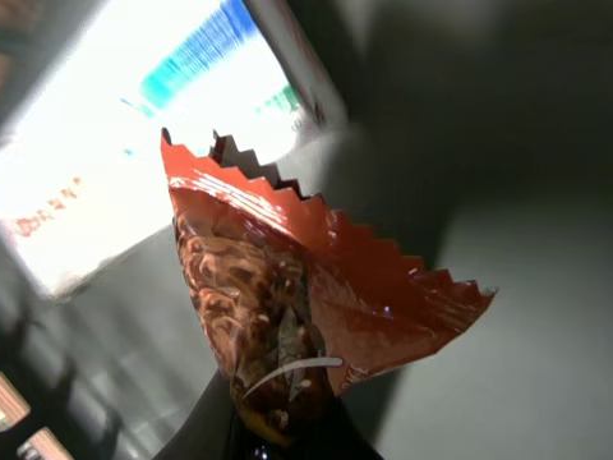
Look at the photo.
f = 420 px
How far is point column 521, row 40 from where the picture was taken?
About 9.4 centimetres.
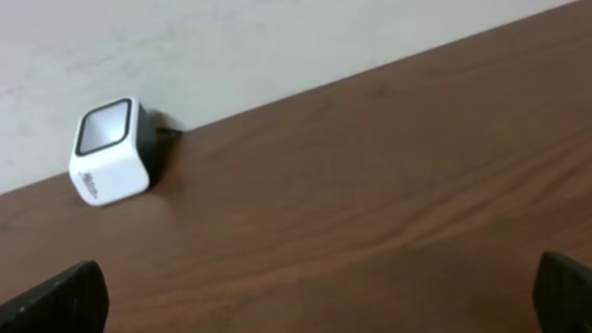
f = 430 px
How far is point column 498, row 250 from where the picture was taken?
About 28.1 centimetres.
